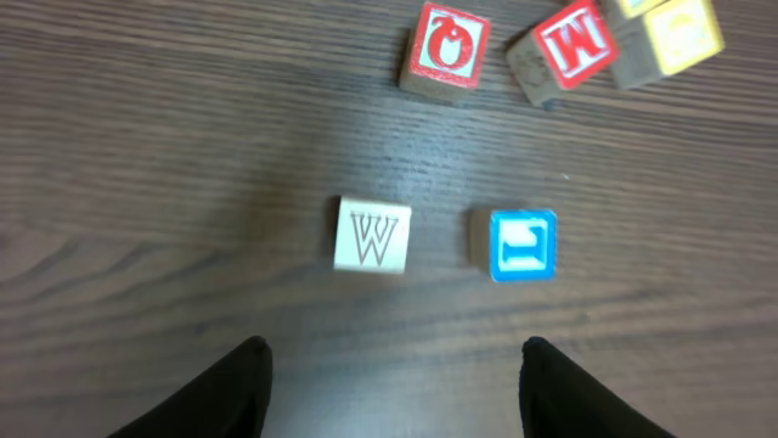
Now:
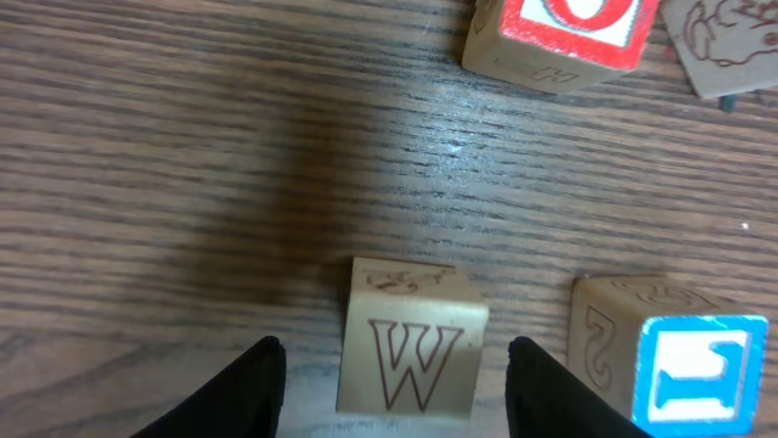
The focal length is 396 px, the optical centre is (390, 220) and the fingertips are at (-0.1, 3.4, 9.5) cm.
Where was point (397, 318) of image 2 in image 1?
[365, 212]
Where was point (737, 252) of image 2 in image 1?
[562, 192]
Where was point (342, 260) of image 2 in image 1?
[334, 198]
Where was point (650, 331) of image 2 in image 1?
[495, 220]
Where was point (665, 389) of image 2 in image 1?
[507, 252]
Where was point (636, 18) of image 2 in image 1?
[474, 64]
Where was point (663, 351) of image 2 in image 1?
[503, 230]
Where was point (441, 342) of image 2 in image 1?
[387, 225]
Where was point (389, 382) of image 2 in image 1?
[361, 247]
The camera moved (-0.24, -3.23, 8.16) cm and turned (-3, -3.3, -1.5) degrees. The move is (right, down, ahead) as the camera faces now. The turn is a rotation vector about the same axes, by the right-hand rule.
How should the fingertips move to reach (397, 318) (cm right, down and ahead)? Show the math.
Match in image 1: (365, 212)
Lens distortion: small
Without the rotation = (365, 212) rotated by (3, 3.3, 1.5) degrees = (388, 191)
Parallax in y = 191 - 318 = -127 px
Pixels from centre = 191 - 220 = -29 px
Depth = (focal length × move down - pixels from centre × move ahead) / parallax = (396 × (-3.23) - (-29) × 8.16) / (-127) = (-1279.08 - (-236.64)) / (-127) = -1042.44 / (-127) = 8.2 cm
Right of the camera = (x - centre x) × depth / focal length = (397 - 390) × 8.2 / 396 = 0.1 cm
Down from the camera = (y - centre y) × depth / focal length = (318 - 220) × 8.2 / 396 = 2.0 cm
Offset = (right, down, depth) - fingertips = (0.1, 2.0, 8.2) - (-0.1, 3.4, 9.5) = (0.2, -1.4, -1.3) cm
If I closed now, would that point be between the fingertips? maybe
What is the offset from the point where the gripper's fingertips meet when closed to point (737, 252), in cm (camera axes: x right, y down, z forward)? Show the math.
Match in image 1: (562, 192)
Lens distortion: small
Without the rotation = (562, 192) rotated by (3, 3.3, 1.5) degrees = (592, 175)
Parallax in x = 592 - 737 = -145 px
Pixels from centre = 592 - 390 = 202 px
Depth = (focal length × move right - pixels from centre × move ahead) / parallax = (396 × (-0.24) - 202 × 8.16) / (-145) = (-95.04 - 1648.32) / (-145) = -1743.36 / (-145) = 12.0 cm
Right of the camera ≈ 10.7 cm
Down from the camera ≈ 1.0 cm
Offset = (right, down, depth) - fingertips = (10.7, 1.0, 12.0) - (-0.1, 3.4, 9.5) = (10.8, -2.4, 2.5) cm
If I closed now, would that point be between the fingertips? no
